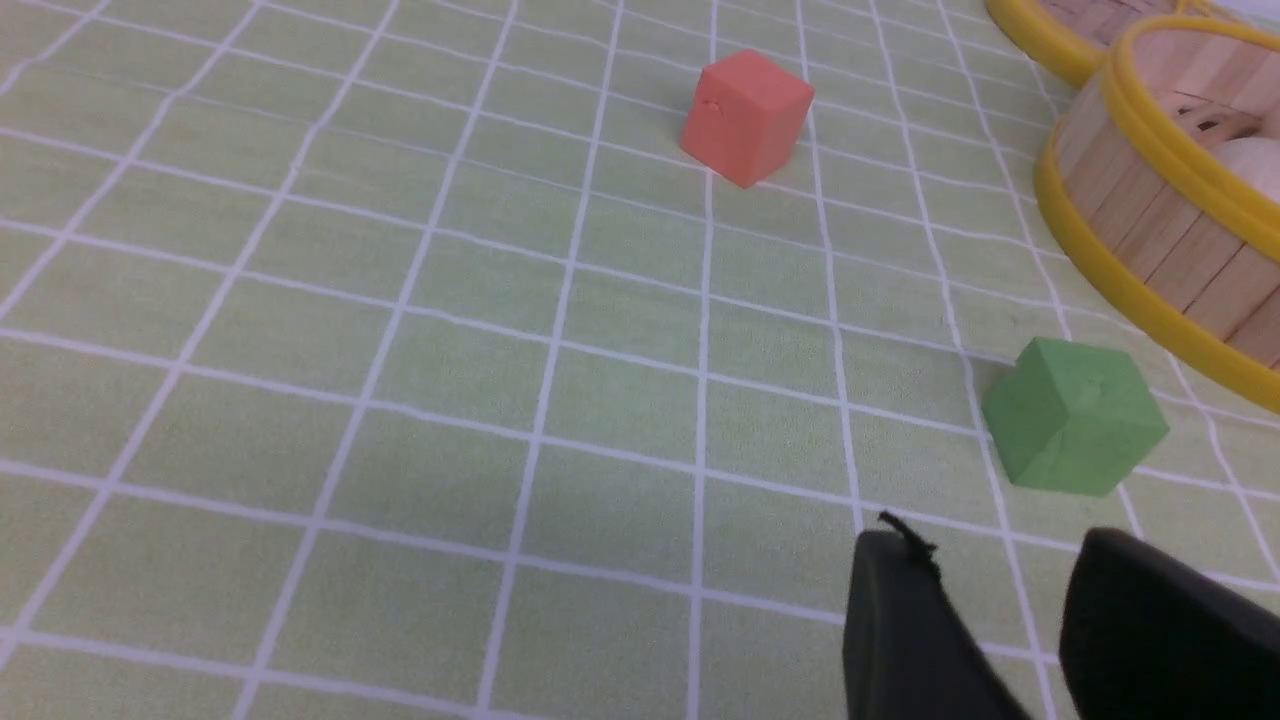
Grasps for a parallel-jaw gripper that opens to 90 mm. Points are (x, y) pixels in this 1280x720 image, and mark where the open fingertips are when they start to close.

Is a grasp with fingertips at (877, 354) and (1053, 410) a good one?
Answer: No

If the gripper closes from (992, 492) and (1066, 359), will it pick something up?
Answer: Yes

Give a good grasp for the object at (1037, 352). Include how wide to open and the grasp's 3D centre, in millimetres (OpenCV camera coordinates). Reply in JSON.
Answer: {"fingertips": [[973, 352], [1103, 526]], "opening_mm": 72, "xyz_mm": [126, 20, 293]}

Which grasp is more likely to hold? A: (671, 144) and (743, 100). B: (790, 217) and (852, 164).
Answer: A

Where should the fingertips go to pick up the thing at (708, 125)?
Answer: [[686, 104], [795, 173]]

